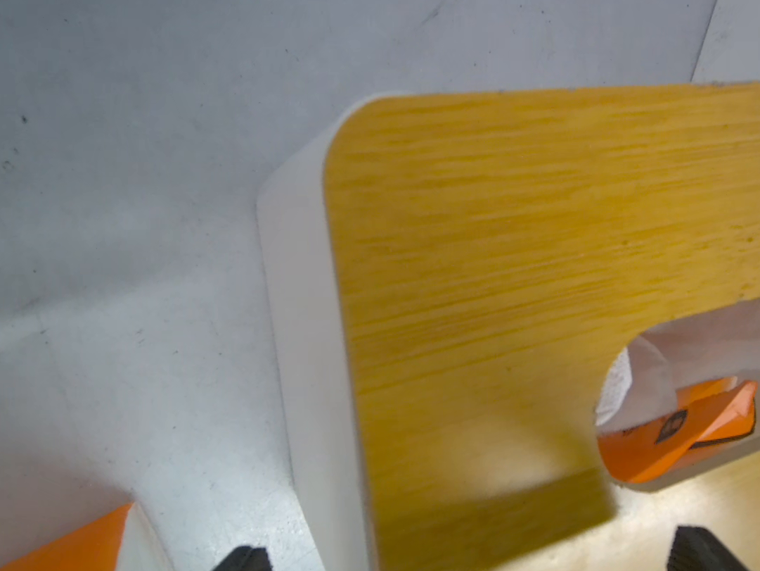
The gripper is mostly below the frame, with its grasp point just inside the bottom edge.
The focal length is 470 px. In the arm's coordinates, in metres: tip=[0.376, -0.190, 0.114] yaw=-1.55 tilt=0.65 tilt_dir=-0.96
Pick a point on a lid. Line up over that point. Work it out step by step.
Lid: at (621, 198)
Spot straight below the gripper: (444, 561)
Offset right in the picture ≈ 0.028 m
Offset up in the picture ≈ 0.066 m
Picture right, in the arm's axes = (cos(yaw), sin(yaw)) = (cos(-1.55), sin(-1.55)) = (0.021, -1.000)
Picture up, in the arm's axes = (-sin(yaw), cos(yaw)) = (1.000, 0.021)
Move = offset right * picture right + offset up * picture up = 0.028 * (0.021, -1.000) + 0.066 * (1.000, 0.021) = (0.067, -0.027) m
Target = tip + move = (0.376, -0.190) + (0.067, -0.027) = (0.443, -0.217) m
Length of the move = sqrt(0.067^2 + (-0.027)^2) = 0.072 m
Lined up before the move (within 0.02 m)? 0.072 >= 0.02, so no
